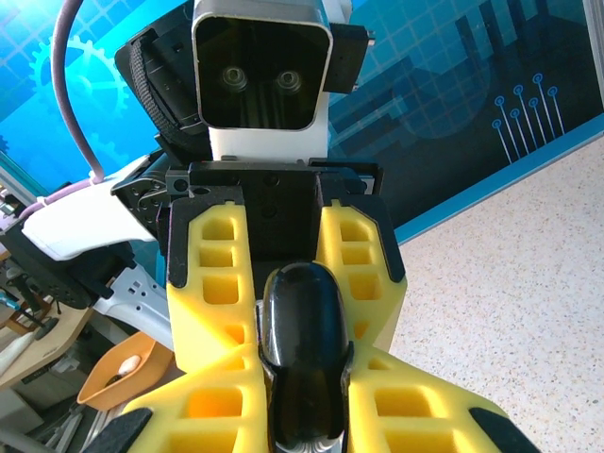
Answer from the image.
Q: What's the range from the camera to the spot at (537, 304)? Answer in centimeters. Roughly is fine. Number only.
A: 49
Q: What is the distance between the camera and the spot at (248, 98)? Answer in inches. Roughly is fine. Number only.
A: 5
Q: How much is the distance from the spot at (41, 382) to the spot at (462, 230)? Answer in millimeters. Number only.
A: 3138
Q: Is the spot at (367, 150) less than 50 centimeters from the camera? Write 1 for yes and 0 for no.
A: 0
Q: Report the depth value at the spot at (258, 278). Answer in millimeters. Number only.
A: 171
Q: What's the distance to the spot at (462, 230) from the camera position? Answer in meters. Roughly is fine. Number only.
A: 0.68
